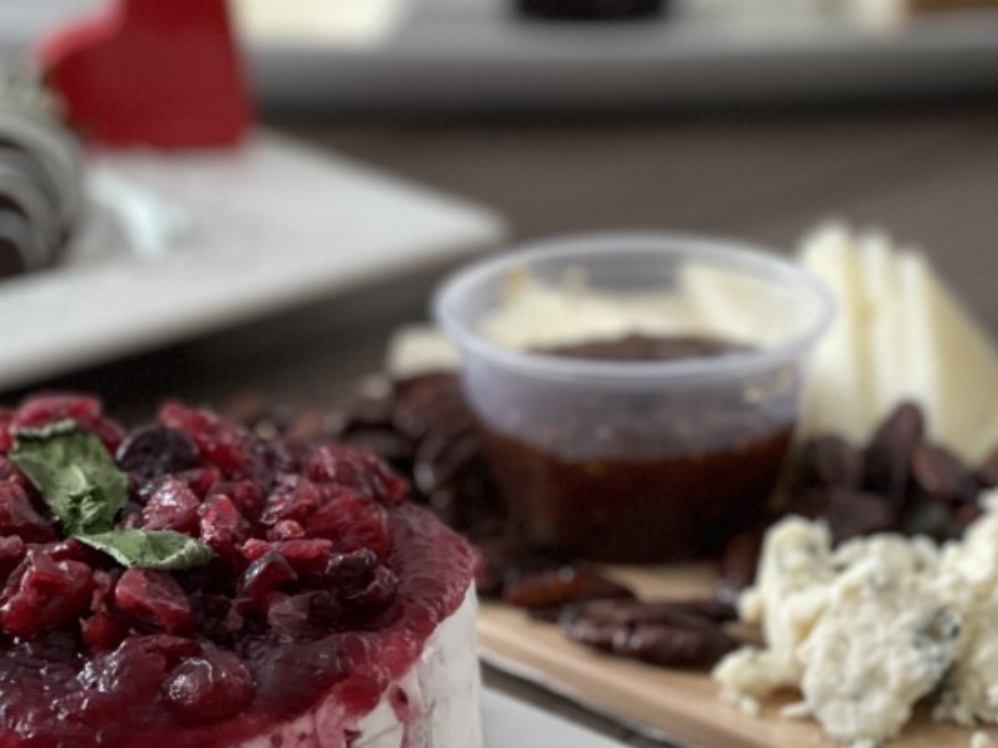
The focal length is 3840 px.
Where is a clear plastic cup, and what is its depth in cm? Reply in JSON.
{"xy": [635, 385], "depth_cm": 68.1}
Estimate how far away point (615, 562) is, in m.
0.696
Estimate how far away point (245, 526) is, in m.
0.601
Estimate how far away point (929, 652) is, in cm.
63.2
